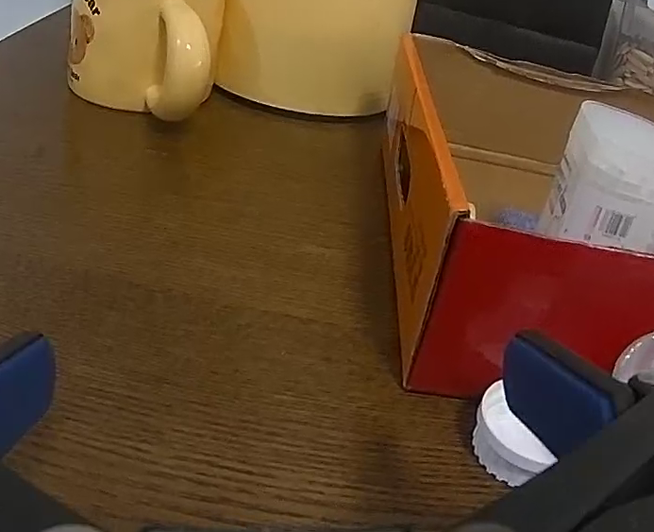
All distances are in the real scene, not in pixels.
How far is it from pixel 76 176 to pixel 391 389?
0.188 m

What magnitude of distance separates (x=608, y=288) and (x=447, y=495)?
0.082 meters

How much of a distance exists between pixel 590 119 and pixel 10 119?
0.991 ft

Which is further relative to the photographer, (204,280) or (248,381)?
(204,280)

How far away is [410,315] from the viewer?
25.1cm

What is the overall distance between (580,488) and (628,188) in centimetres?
20.1

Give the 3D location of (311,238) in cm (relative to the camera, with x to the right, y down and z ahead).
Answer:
(-0.7, -1.2, 32.2)

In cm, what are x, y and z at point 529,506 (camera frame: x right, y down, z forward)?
(2.2, 2.6, 7.1)

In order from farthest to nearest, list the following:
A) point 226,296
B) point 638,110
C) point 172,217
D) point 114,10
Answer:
point 638,110 → point 114,10 → point 172,217 → point 226,296

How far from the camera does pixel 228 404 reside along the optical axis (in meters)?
0.225

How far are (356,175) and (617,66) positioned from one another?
0.302 metres

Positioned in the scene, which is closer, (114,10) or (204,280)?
(204,280)

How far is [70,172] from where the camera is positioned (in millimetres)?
329

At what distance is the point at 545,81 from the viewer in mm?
404

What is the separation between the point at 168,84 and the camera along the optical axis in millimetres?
356

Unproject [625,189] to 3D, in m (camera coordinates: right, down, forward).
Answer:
(0.113, -0.026, 0.248)

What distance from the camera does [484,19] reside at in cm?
54.0

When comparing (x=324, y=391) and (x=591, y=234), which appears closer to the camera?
(x=324, y=391)

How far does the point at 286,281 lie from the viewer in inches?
11.36

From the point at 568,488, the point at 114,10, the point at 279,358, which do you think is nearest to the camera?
the point at 568,488

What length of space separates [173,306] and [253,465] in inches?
3.11

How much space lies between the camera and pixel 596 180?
0.827 feet

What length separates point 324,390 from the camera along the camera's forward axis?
24.0cm
